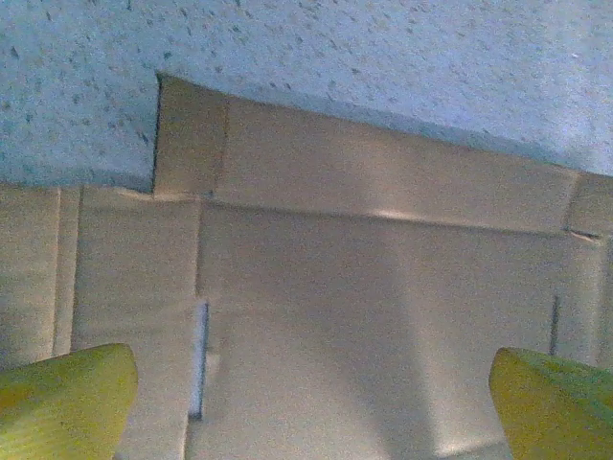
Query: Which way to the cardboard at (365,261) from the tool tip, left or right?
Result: Right.
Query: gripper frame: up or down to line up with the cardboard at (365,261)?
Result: Down.
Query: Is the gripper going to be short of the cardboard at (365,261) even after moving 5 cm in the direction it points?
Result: Yes.
